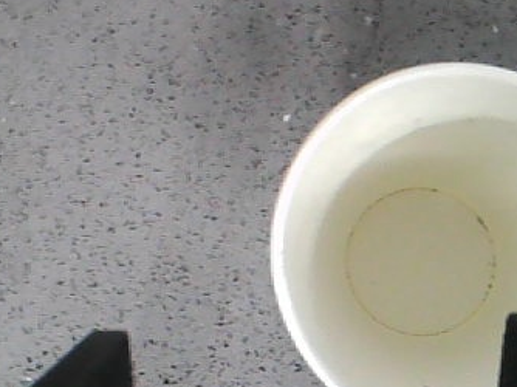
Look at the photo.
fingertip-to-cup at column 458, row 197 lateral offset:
Right: 6.1 centimetres
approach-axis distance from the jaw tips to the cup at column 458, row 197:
18.1 centimetres
